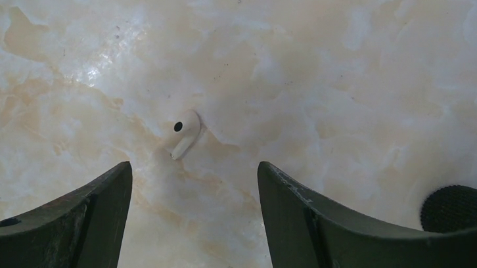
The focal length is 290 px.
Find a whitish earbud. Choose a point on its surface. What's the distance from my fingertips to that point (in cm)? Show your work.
Where the fingertips would meet: at (194, 167), depth ≈ 14.9 cm
Whitish earbud: at (187, 125), depth ≈ 18.0 cm
Ahead = object depth - fingertip depth = 18.0 - 14.9 = 3.1 cm
Right of the fingertips ≈ -0.6 cm
Down from the fingertips ≈ -2.2 cm
Distance = sqrt(ahead^2 + right^2 + down^2) = sqrt(3.1^2 + (-0.6)^2 + (-2.2)^2) = 3.8 cm
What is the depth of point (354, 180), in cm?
17.1
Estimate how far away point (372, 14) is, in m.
0.167
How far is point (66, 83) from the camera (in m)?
0.188
